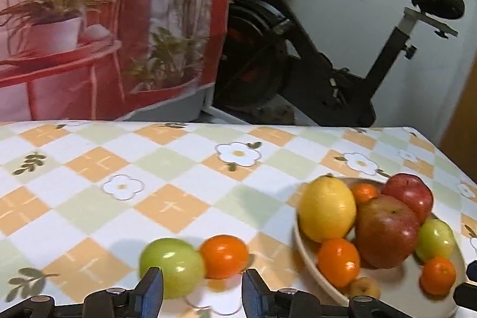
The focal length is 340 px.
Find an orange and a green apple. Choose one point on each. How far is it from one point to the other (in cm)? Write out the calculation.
Orange: pixel (339, 260), depth: about 25.9 cm
Green apple: pixel (180, 262), depth: about 23.4 cm
Difference in the image plane: about 12.6 cm
Depth difference = 25.9 - 23.4 = 2.5 cm
Total distance = sqrt(difference in the image plane^2 + depth difference^2) = sqrt(12.6^2 + 2.5^2) = 12.8 cm
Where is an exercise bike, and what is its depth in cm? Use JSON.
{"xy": [333, 97], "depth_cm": 114.6}
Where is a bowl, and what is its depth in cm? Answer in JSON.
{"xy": [397, 283], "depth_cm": 27.6}
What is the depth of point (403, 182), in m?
0.308
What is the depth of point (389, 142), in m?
0.516
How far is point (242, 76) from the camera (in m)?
1.362
